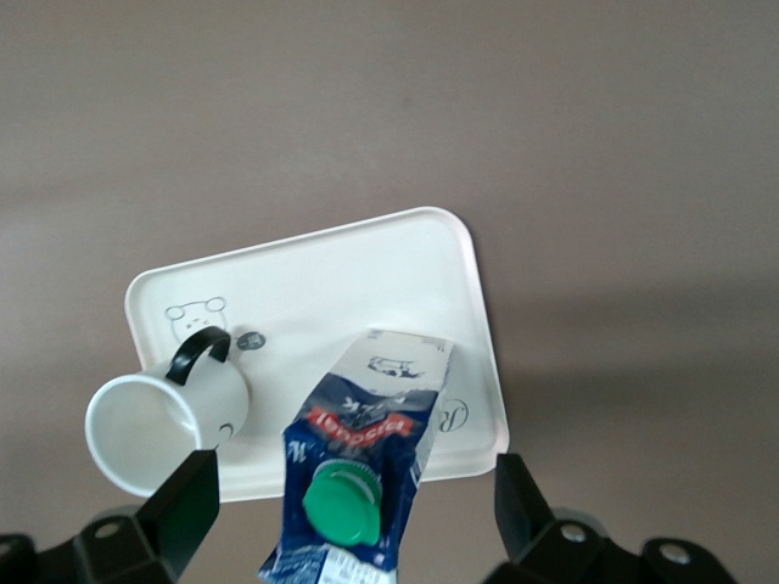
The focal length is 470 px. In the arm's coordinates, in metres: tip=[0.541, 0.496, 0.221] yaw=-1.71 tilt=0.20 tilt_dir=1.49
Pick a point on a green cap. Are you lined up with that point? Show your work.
Green cap: at (342, 501)
Where the gripper would land: (427, 338)
Offset right in the image ≈ -0.014 m
Offset up in the image ≈ -0.028 m
Image right, in the arm's axes = (cos(yaw), sin(yaw)) = (cos(-1.71), sin(-1.71)) = (-0.139, -0.990)
Image up, in the arm's axes = (-sin(yaw), cos(yaw)) = (0.990, -0.139)
Move = offset right · image right + offset up · image up = -0.014 · (-0.139, -0.990) + (-0.028) · (0.990, -0.139) = (-0.026, 0.018) m
Goal = tip + move = (0.541, 0.496) + (-0.026, 0.018) = (0.515, 0.514) m
Distance to move = √((-0.026)² + 0.018²) = 0.032 m
Lined up (within 0.02 m)? 0.032 ≥ 0.02, so no
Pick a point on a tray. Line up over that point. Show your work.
Tray: at (293, 298)
Where the gripper would land: (427, 338)
Offset right in the image ≈ -0.115 m
Offset up in the image ≈ 0.026 m
Image right, in the arm's axes = (cos(yaw), sin(yaw)) = (cos(-1.71), sin(-1.71)) = (-0.139, -0.990)
Image up, in the arm's axes = (-sin(yaw), cos(yaw)) = (0.990, -0.139)
Move = offset right · image right + offset up · image up = -0.115 · (-0.139, -0.990) + 0.026 · (0.990, -0.139) = (0.042, 0.110) m
Goal = tip + move = (0.541, 0.496) + (0.042, 0.110) = (0.583, 0.606) m
Distance to move = √(0.042² + 0.110²) = 0.118 m
Lined up before moving (within 0.02 m)? 0.118 ≥ 0.02, so no
